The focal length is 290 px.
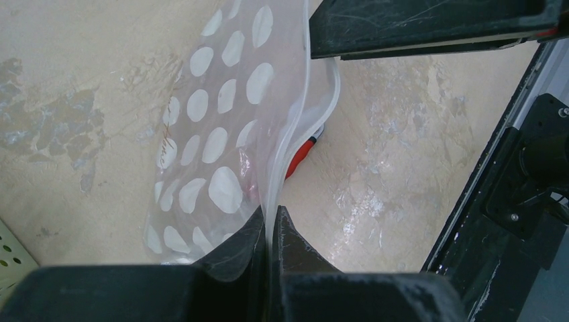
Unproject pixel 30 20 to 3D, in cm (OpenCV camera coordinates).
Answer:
(-29.3, -16.1, 32.7)

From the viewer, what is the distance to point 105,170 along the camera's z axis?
1.027 ft

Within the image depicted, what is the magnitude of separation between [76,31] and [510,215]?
22.47 inches

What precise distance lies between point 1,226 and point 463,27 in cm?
40.1

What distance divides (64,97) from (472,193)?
50.1 cm

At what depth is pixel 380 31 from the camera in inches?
4.08

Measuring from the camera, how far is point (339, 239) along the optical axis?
33.8cm

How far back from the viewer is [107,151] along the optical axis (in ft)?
1.037

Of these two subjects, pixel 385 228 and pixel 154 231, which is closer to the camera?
pixel 154 231

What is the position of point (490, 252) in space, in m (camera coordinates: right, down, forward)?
(0.249, 0.112, 0.354)

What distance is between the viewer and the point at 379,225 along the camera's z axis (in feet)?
1.139

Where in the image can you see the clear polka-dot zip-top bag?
(215,134)

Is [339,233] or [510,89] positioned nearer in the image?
[339,233]

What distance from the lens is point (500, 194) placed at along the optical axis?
364mm

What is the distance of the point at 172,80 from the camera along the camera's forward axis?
1.112ft

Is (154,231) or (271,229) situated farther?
(154,231)

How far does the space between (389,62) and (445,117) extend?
10.4cm

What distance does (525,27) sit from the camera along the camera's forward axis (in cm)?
7.7
